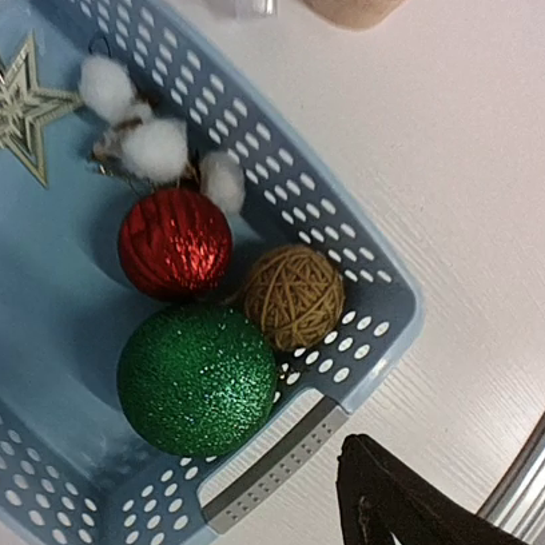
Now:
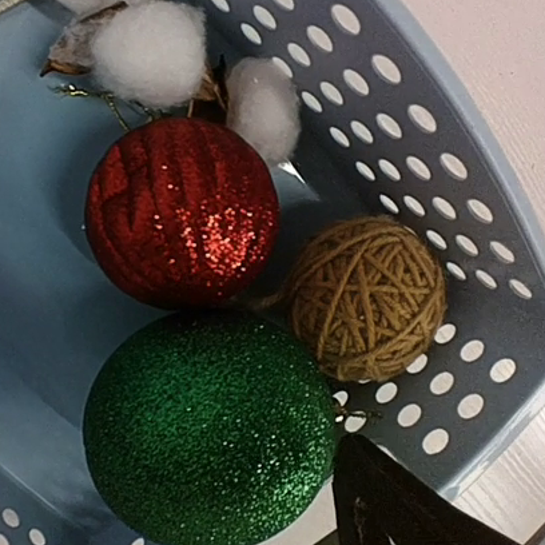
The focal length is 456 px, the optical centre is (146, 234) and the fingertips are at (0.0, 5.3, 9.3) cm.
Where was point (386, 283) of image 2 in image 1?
[299, 280]
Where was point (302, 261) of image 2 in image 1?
[249, 273]
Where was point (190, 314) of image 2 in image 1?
[183, 303]
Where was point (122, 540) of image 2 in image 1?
[134, 488]
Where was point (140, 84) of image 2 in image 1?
[151, 169]
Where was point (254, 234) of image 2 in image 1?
[218, 253]
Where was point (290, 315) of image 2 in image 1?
[243, 307]
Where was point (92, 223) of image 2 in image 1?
[125, 249]
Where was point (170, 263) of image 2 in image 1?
[173, 269]
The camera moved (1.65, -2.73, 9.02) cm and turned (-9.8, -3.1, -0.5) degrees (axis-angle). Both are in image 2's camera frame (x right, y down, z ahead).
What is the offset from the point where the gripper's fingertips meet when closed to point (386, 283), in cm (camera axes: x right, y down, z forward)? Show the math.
Same point in image 1: (299, 280)
Lens distortion: large, but it has little effect on this depth
With the camera's turn undone = (299, 280) rotated by (9.8, 3.1, 0.5) degrees = (326, 203)
Disparity in y = 203 − 283 = -80 px
Pixels from centre = 203 − 234 = -31 px
Depth = (focal length × move down − pixels from centre × move ahead) / disparity = (456 × (-2.73) − (-31) × 9.02) / (-80) = (-1244.88 − (-279.62)) / (-80) = -965.26 / (-80) = 12.1 cm
Right of the camera ≈ 7.1 cm
Down from the camera ≈ 1.4 cm
Offset = (right, down, depth) − fingertips = (7.1, 1.4, 12.1) − (0.0, 5.3, 9.3) = (7.1, -3.9, 2.8) cm
If I closed now, would that point be between the fingertips? no
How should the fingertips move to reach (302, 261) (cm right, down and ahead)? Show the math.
Same point in image 1: (249, 273)
Lens distortion: small
With the camera's turn undone = (249, 273) rotated by (9.8, 3.1, 0.5) degrees = (275, 196)
Disparity in y = 196 − 261 = -65 px
Pixels from centre = 196 − 234 = -38 px
Depth = (focal length × move down − pixels from centre × move ahead) / disparity = (456 × (-2.73) − (-38) × 9.02) / (-65) = (-1244.88 − (-342.76)) / (-65) = -902.12 / (-65) = 13.9 cm
Right of the camera ≈ 4.9 cm
Down from the camera ≈ 0.8 cm
Offset = (right, down, depth) − fingertips = (4.9, 0.8, 13.9) − (0.0, 5.3, 9.3) = (4.9, -4.5, 4.6) cm
If I closed now, would that point be between the fingertips? no
